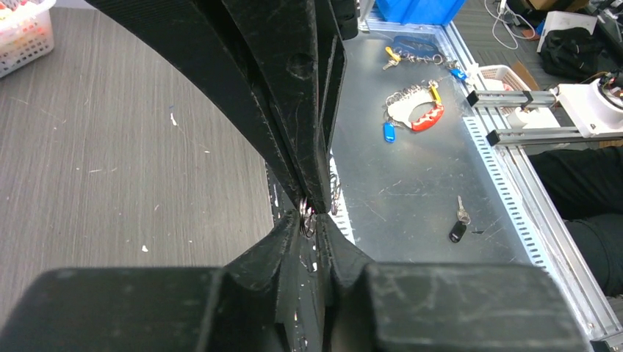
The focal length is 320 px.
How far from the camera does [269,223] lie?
51.3cm

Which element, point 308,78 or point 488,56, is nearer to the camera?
point 308,78

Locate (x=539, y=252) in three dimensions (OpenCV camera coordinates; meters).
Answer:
(0.435, 0.142, 0.598)

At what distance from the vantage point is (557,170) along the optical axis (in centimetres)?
88.8

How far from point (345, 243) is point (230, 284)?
0.215 ft

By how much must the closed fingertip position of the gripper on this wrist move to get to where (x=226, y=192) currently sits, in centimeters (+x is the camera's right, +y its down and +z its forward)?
(-13.7, 0.6, 37.3)

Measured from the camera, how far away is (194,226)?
1.592 ft

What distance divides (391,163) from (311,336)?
34.4 centimetres

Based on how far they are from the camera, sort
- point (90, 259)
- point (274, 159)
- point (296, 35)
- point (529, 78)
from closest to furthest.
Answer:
point (296, 35) < point (274, 159) < point (90, 259) < point (529, 78)

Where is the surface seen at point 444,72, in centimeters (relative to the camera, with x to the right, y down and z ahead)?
(33.2, -26.3, 78.9)

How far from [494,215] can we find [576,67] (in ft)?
8.298

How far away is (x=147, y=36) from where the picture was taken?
82 mm

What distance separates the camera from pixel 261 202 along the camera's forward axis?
1.731ft

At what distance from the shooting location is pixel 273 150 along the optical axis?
0.402ft

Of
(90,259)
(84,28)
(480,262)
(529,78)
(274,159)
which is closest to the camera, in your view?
(274,159)

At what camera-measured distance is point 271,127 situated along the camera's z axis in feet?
0.380

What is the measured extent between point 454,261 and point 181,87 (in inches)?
23.26

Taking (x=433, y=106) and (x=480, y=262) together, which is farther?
(x=433, y=106)

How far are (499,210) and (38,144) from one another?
819 millimetres

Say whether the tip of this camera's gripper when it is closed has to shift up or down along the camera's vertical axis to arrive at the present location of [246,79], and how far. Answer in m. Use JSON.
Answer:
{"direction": "up", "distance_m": 0.049}

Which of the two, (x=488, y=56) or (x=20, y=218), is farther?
(x=488, y=56)

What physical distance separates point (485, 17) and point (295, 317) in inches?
118.46

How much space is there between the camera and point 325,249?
0.312 feet

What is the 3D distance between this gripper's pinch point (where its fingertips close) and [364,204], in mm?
429

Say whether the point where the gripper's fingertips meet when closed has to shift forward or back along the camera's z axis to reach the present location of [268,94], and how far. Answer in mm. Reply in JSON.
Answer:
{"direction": "back", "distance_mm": 41}

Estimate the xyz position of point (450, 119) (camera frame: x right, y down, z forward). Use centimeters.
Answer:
(31.6, -13.2, 71.6)

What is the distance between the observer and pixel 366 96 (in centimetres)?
69.3
